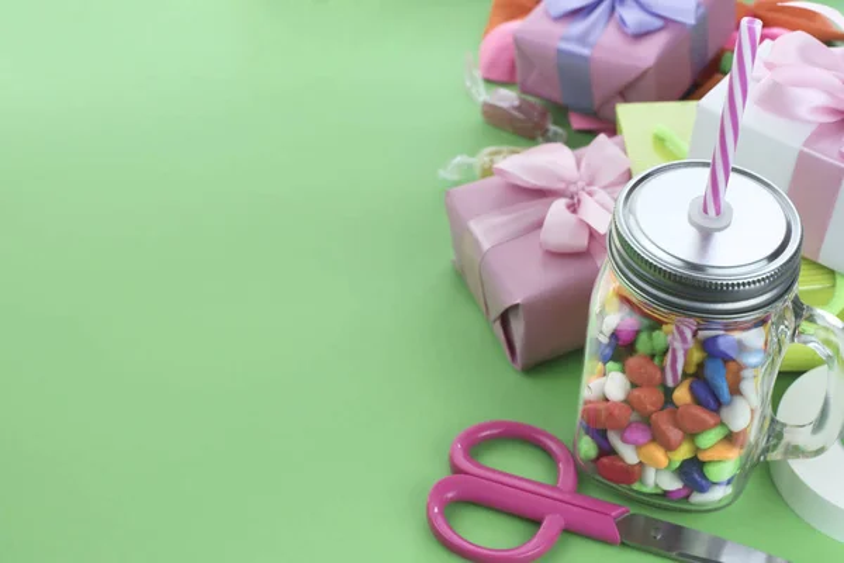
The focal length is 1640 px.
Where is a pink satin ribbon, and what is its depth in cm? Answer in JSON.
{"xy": [571, 192], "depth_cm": 72.3}
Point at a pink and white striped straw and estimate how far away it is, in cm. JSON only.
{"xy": [732, 116], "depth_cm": 58.7}
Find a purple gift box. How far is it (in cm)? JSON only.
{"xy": [536, 242], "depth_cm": 71.3}
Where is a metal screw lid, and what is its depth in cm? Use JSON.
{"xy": [705, 254], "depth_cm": 59.6}
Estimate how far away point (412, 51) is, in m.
0.903
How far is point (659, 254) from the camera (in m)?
0.597
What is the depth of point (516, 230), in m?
0.719
